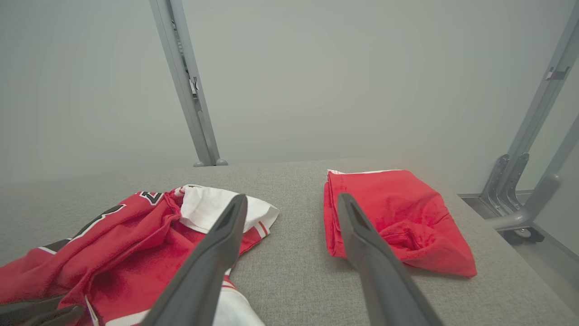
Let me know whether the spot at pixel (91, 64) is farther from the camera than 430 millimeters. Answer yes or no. yes
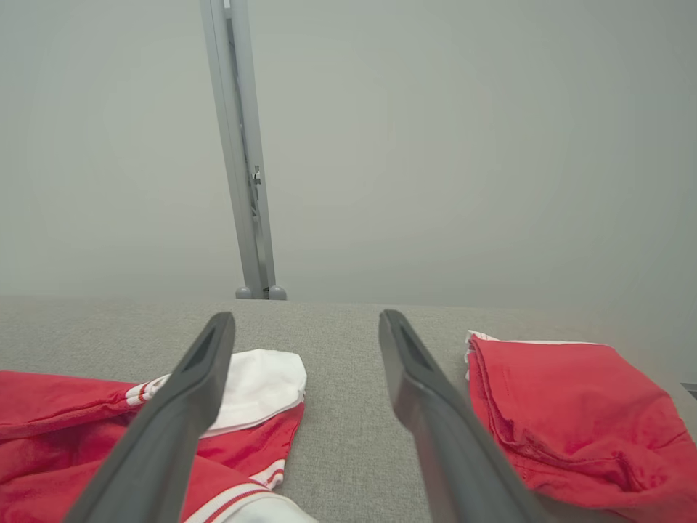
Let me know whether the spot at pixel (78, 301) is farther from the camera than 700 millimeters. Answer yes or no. no
